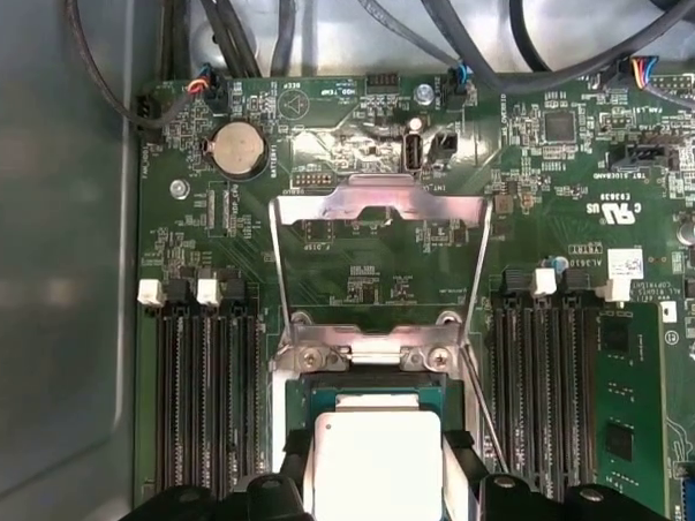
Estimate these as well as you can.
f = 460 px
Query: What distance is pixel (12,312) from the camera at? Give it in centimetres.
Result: Around 11.6 centimetres.
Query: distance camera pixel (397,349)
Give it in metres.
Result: Looks like 0.163 metres.
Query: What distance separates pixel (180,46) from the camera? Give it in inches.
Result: Somewhere near 7.8 inches.
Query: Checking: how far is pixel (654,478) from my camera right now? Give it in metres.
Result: I'd say 0.133 metres.
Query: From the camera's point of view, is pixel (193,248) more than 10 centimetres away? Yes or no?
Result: Yes.
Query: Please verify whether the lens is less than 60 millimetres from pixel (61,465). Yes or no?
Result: No.
